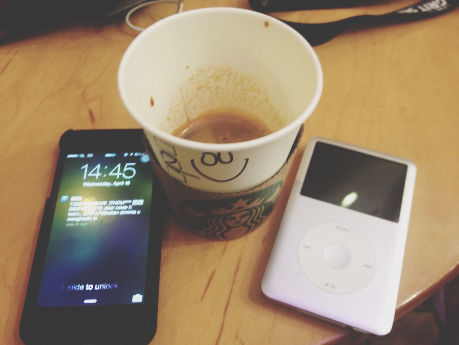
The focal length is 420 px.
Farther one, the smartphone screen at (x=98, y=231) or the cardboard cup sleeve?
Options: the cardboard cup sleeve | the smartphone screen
the smartphone screen
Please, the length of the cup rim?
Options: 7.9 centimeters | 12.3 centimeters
7.9 centimeters
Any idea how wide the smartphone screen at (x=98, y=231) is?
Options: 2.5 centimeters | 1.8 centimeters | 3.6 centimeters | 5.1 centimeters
5.1 centimeters
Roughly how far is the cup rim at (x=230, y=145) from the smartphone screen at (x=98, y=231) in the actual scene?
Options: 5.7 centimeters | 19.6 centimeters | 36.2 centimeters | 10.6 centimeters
10.6 centimeters
